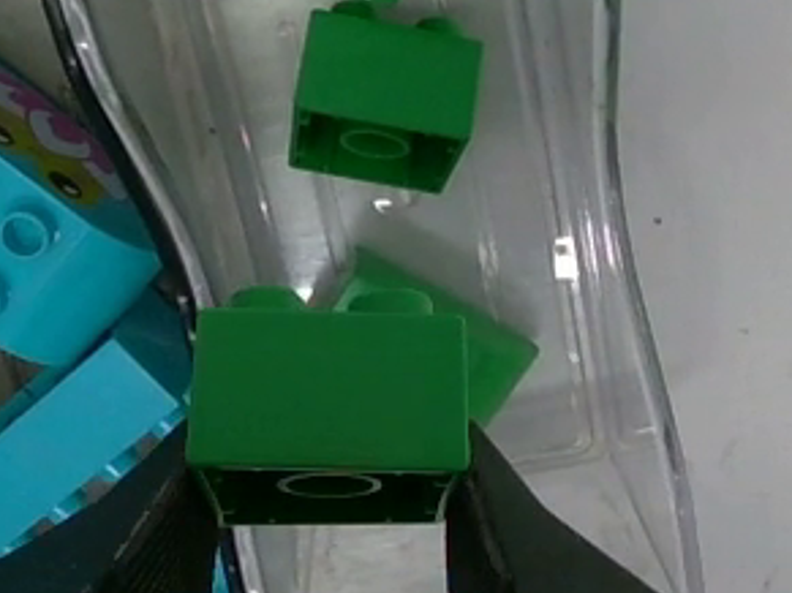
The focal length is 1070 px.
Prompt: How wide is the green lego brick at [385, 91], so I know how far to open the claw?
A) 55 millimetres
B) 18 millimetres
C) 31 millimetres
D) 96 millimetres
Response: C

